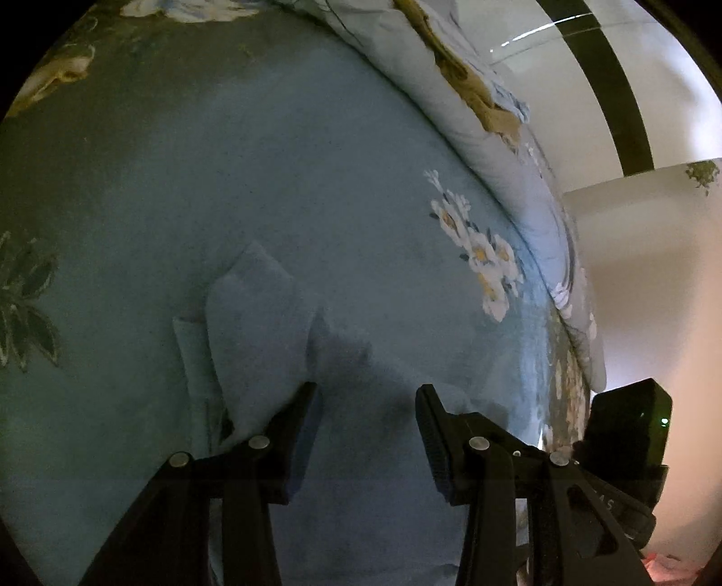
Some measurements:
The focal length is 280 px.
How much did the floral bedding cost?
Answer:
I can't tell from a photo.
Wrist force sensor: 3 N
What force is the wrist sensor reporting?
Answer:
3 N
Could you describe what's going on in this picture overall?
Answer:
A two-fingered black gripper is reaching over a blue surface with a floral pattern, which looks like a bedsheet. A soft blue cloth lies in front of it, and bulky pale bedding runs along the far edge. Behind that are a glossy white surface with a dark stripe and a plain pale wall.
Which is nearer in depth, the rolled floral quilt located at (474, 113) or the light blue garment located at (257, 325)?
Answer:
the light blue garment
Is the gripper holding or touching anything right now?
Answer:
Its fingers are at a soft blue cloth, and they appear to be touching it.
